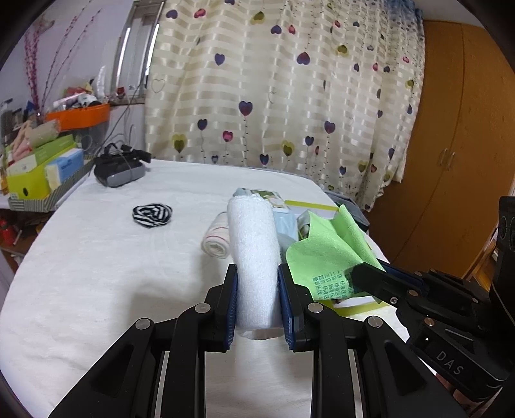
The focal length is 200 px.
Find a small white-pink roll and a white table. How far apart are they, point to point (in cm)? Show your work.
Small white-pink roll: pixel (216, 242), depth ≈ 28.5 cm
White table: pixel (97, 273), depth ≈ 21.2 cm
Offset across the image ≈ 18.2 cm
Depth offset = 28.5 − 21.2 = 7.3 cm
Distance = √(offset across the image² + depth offset²) = √(18.2² + 7.3²) = 19.6 cm
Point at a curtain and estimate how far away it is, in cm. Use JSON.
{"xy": [283, 87], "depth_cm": 67.2}
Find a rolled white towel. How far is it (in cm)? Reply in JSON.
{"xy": [254, 254], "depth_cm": 11.2}
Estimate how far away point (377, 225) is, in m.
1.07
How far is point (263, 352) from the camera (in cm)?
19.2
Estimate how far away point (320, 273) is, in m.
0.14
